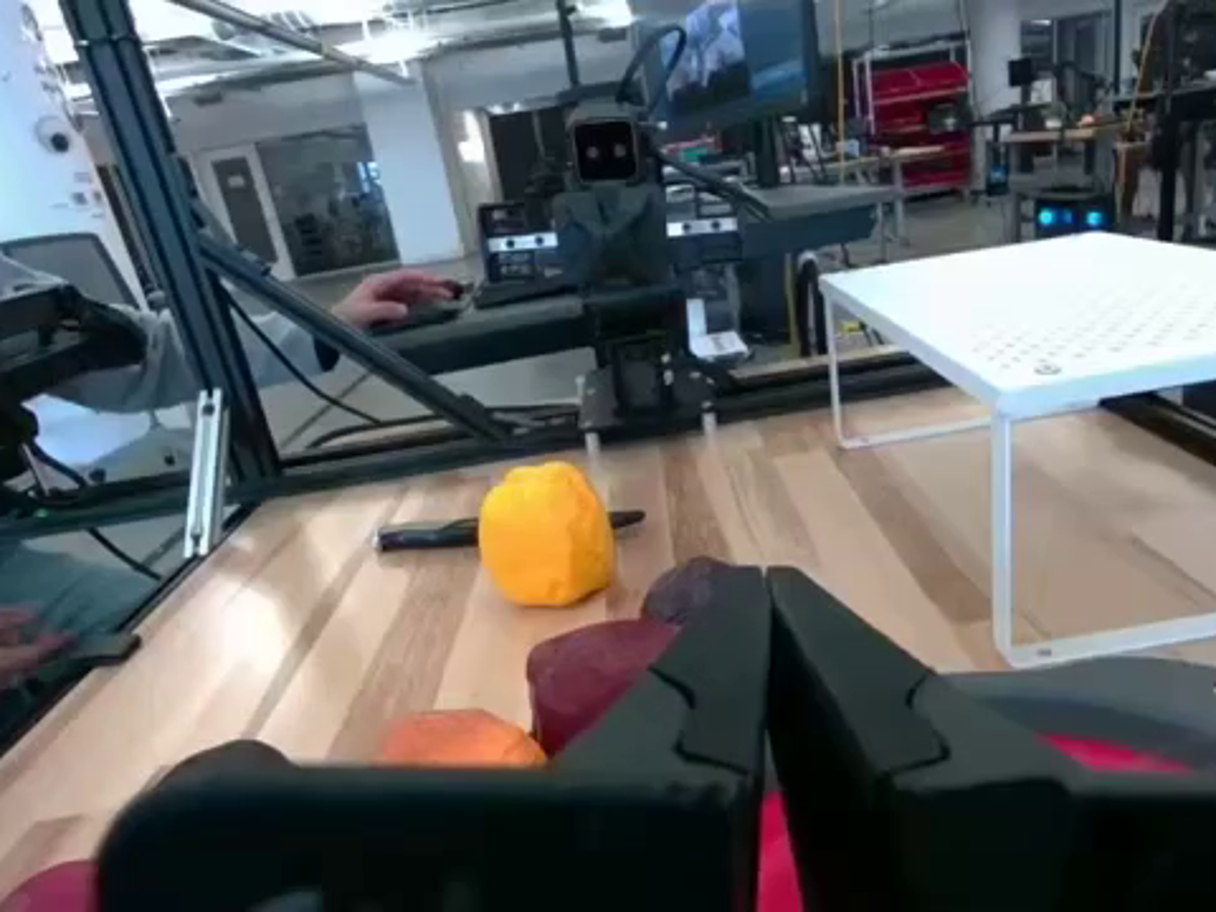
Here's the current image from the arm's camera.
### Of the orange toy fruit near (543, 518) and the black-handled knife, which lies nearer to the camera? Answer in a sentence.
The orange toy fruit is closer.

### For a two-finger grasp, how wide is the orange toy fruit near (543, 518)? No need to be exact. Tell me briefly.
roughly 8 cm

